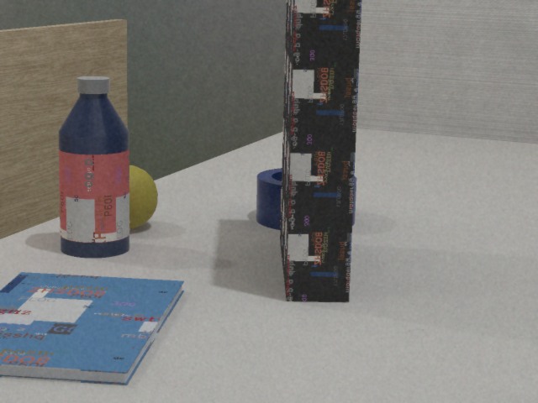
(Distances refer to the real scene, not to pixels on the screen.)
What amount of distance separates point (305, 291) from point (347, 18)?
226 millimetres

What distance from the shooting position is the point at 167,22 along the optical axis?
3.695 m

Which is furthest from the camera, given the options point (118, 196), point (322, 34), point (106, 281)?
point (118, 196)

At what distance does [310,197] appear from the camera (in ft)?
2.917

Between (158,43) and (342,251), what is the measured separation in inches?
114.52

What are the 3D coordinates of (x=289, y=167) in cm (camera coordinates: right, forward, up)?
(1.7, 89.5, 2.8)

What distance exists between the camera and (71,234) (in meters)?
1.021

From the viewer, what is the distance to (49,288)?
89.8 centimetres

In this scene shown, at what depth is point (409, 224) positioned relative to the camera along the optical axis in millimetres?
1178

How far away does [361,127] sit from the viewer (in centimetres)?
181.1

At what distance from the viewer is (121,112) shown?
197.7 centimetres

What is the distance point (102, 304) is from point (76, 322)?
47 millimetres

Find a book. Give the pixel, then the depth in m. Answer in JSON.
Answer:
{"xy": [81, 326], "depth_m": 0.811}

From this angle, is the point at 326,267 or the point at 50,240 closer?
the point at 326,267

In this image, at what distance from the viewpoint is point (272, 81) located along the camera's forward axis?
3675 millimetres

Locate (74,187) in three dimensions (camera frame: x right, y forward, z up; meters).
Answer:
(-0.179, 1.010, 0.013)

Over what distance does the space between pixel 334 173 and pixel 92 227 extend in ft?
0.844

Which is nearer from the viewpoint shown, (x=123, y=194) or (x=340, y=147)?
(x=340, y=147)
